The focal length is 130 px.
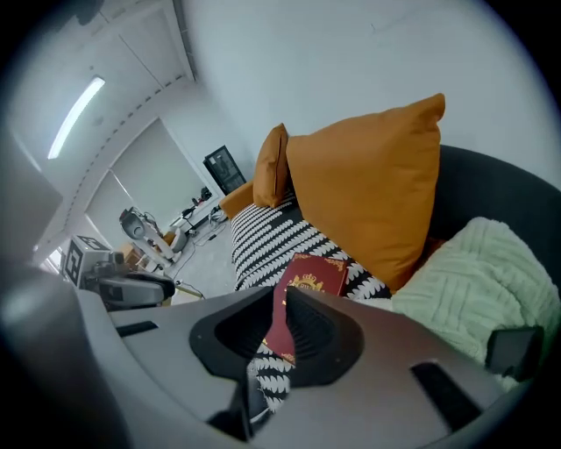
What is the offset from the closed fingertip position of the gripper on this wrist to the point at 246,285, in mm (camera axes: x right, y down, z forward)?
(-126, 196, 386)

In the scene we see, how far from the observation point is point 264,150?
81.0 cm

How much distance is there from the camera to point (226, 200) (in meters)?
1.102

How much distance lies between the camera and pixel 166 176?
231.5cm

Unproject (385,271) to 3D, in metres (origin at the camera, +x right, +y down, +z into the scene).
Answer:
(0.232, 0.107, 0.238)

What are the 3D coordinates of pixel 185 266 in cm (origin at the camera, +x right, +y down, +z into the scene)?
(-145.5, 66.2, 173.3)

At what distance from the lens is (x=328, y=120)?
421 mm

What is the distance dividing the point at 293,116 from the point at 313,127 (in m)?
0.162

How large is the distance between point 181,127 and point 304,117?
9.463 ft

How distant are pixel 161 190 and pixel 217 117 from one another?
200.8cm

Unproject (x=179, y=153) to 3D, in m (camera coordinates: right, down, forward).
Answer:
(-2.144, -1.490, 2.224)

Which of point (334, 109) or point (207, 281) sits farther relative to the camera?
point (207, 281)

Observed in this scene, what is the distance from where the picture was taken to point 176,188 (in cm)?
250.2

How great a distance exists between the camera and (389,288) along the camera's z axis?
0.253 metres

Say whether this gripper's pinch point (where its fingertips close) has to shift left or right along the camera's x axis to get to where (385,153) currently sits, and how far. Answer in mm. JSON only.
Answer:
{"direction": "right", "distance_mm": 157}

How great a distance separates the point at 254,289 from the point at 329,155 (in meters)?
0.291

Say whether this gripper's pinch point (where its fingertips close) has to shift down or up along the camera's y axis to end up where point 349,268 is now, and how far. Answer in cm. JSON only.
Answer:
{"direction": "down", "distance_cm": 8.2}

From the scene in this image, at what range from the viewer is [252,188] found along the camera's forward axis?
111.1 centimetres

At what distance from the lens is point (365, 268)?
318 mm

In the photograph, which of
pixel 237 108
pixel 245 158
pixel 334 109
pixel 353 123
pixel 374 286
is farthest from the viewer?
pixel 245 158

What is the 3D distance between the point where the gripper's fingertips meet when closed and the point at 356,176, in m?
0.226

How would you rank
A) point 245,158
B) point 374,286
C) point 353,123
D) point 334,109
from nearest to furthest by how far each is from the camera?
point 353,123
point 374,286
point 334,109
point 245,158

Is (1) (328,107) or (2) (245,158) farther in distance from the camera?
(2) (245,158)

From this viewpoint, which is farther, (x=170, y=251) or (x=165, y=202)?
(x=165, y=202)

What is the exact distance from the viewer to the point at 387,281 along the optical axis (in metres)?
0.241

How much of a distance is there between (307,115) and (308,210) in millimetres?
436

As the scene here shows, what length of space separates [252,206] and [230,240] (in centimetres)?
78.7
